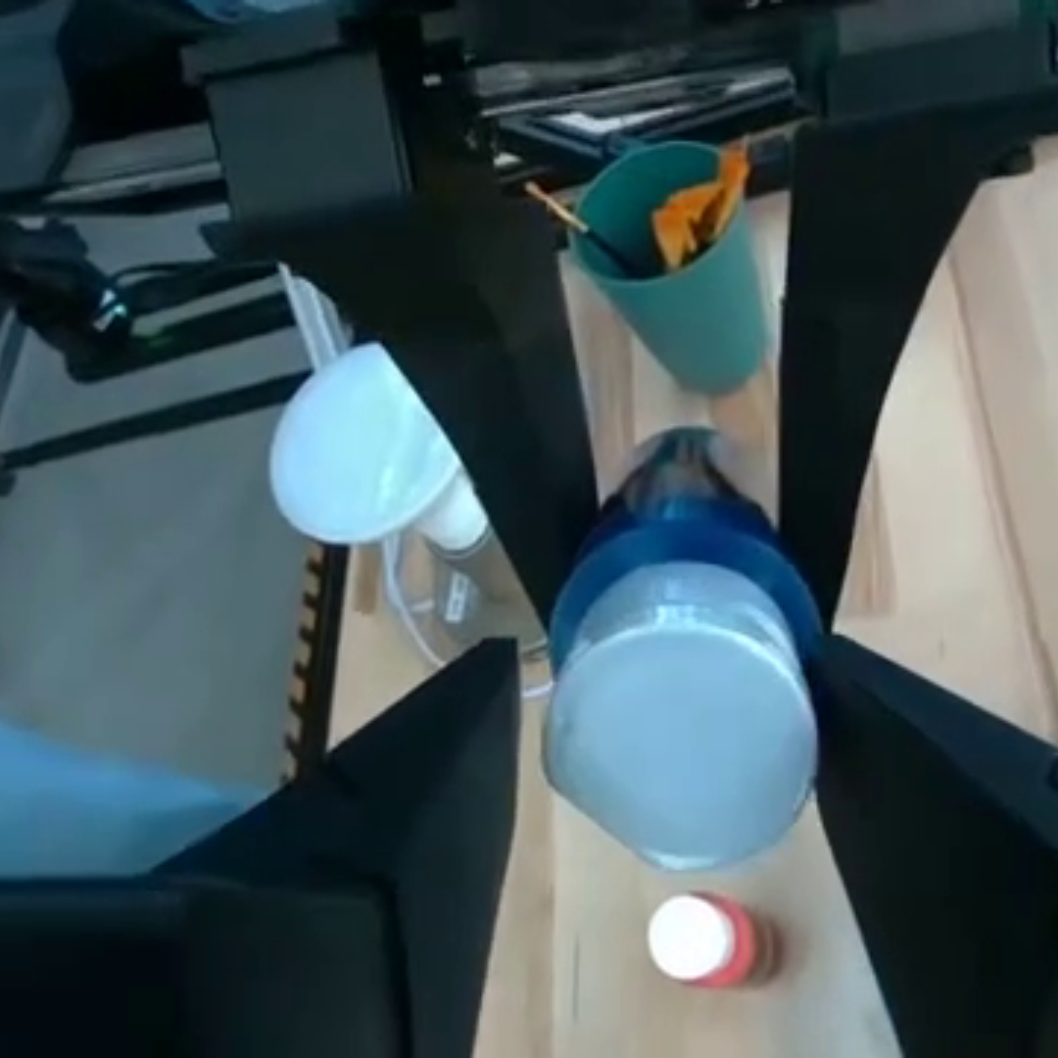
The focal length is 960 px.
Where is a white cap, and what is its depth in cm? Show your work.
Pixel: (692, 927)
Endpoints: (648, 937), (733, 937)
Apparent size = 733 − 648 = 85 px
Physical size ≈ 3.0 cm
Distance = focal length × physical size / apparent size = 960 × 3.0 / 85 = 33.9 cm
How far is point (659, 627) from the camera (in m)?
0.090
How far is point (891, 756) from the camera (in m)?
0.084
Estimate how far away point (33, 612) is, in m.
1.930
